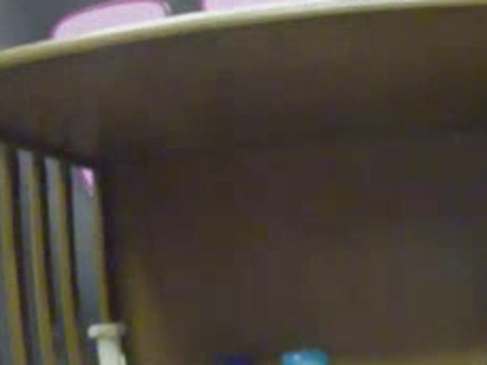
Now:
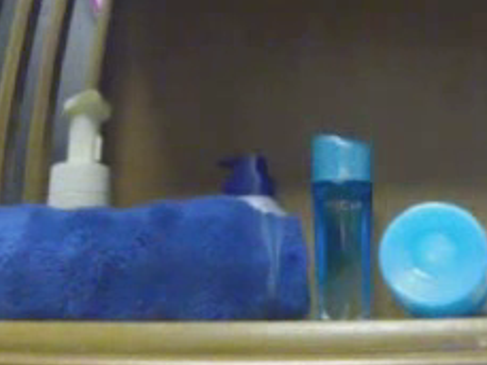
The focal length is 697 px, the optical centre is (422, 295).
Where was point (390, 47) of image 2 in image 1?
[340, 231]
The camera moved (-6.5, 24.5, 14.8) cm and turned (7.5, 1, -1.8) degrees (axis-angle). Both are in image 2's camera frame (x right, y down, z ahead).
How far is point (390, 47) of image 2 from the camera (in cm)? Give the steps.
In image 1: (340, 231)
Lens distortion: too large to triangulate
Depth ≈ 53.3 cm
